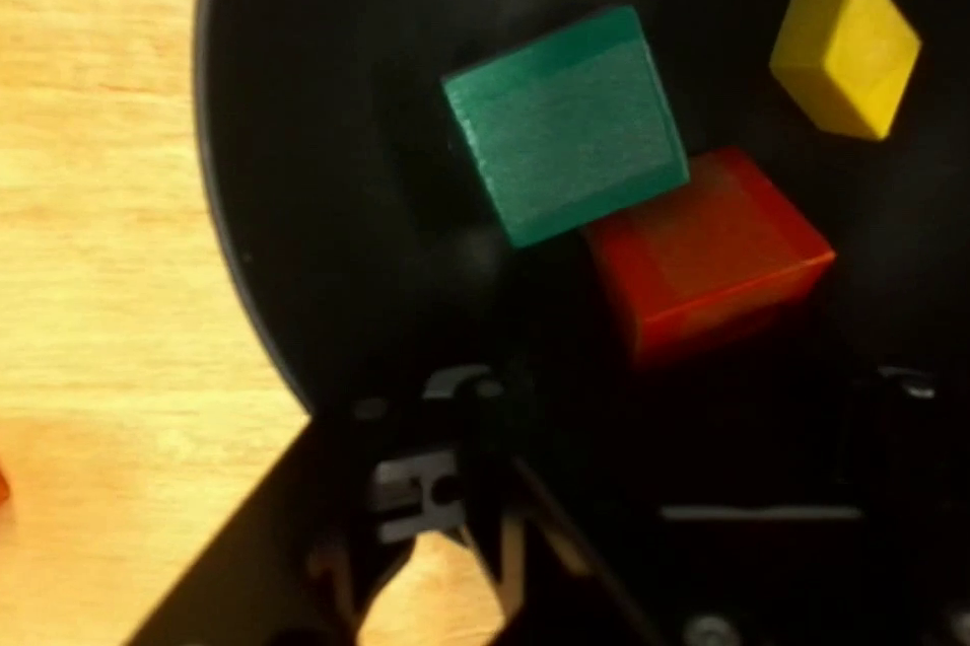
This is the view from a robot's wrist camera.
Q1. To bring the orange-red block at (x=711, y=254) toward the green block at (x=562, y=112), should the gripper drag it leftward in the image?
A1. yes

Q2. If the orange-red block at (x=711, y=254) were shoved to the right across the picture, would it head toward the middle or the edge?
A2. the edge

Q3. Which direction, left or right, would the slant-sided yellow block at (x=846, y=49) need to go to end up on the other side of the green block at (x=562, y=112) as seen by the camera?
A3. left

